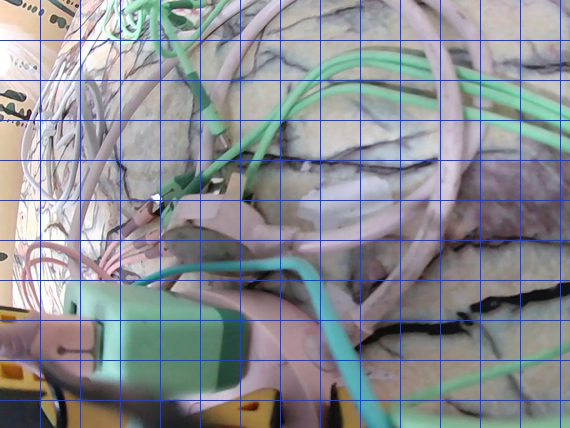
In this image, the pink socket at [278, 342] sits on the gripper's left.
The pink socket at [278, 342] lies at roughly 100 millimeters from the camera.
